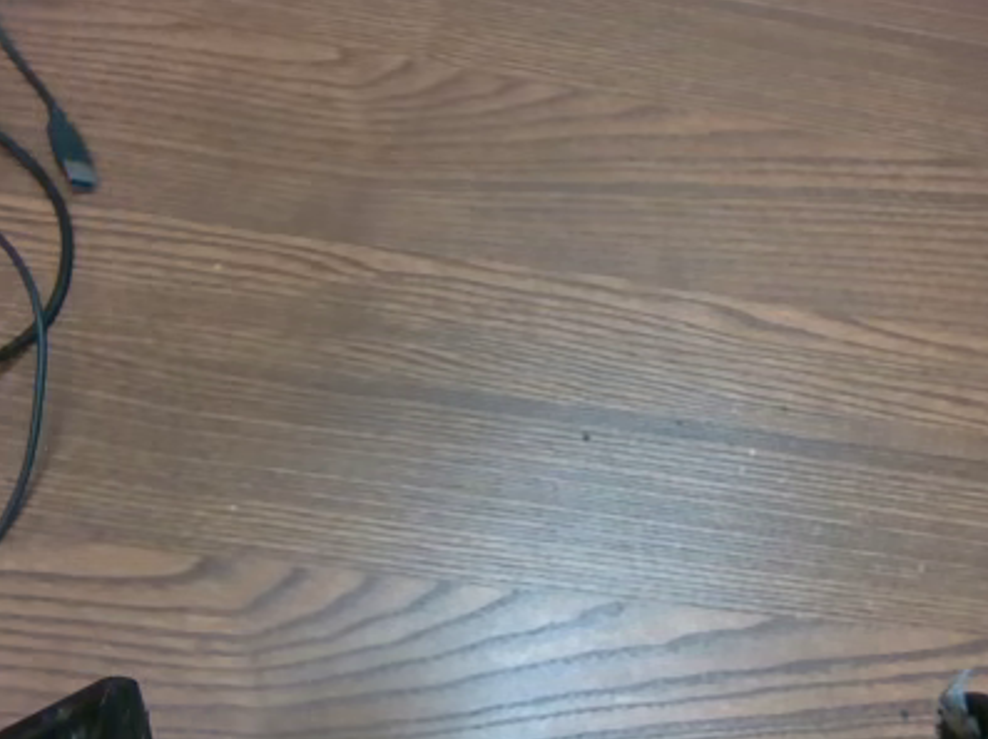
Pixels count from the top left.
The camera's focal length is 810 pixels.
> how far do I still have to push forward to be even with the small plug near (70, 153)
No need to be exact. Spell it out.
thirty-four centimetres
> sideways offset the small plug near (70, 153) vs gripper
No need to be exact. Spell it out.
twenty-three centimetres to the left
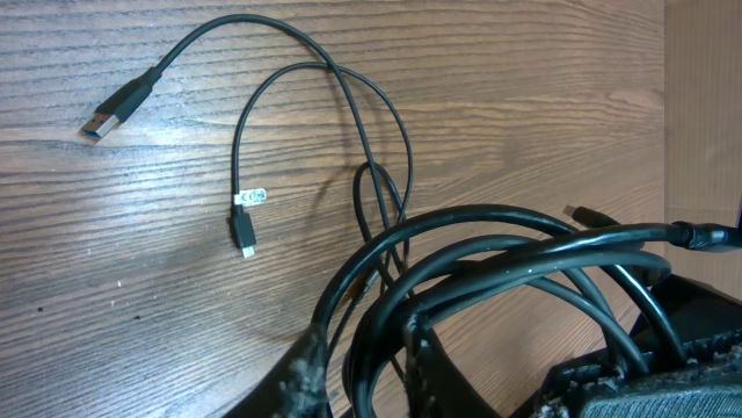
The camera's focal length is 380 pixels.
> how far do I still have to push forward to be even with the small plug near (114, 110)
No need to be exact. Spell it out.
thirteen centimetres
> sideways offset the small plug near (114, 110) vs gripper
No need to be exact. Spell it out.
thirteen centimetres to the left
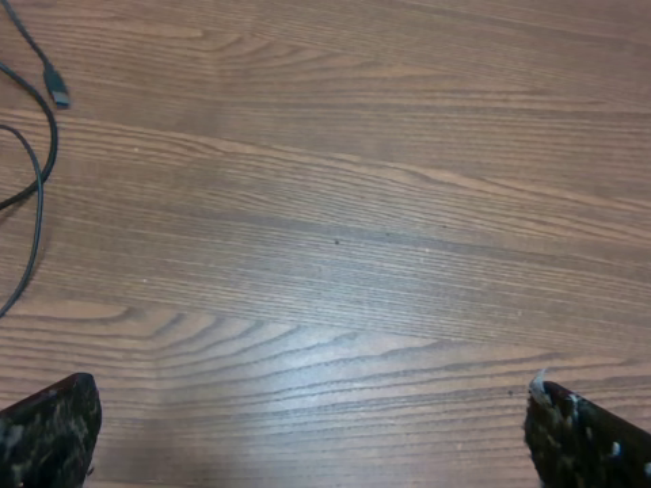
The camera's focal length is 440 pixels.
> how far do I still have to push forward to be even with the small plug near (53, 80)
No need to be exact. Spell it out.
thirty-four centimetres
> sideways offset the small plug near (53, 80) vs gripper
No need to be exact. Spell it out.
twenty-three centimetres to the left
